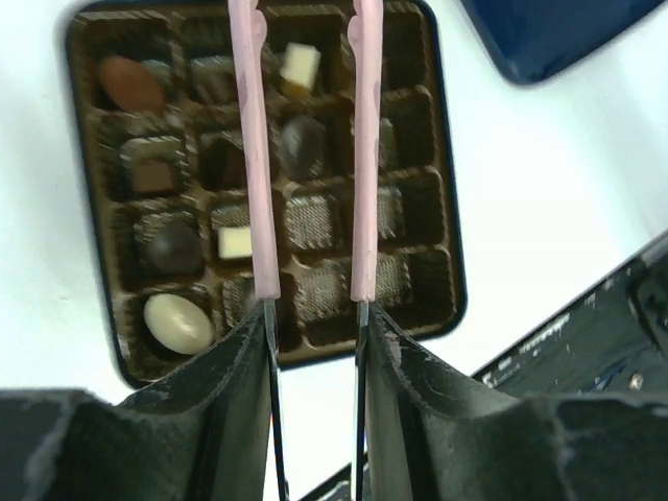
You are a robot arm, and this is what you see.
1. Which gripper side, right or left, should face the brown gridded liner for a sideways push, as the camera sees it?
Left.
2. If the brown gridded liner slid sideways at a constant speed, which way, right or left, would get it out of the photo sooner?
Left.
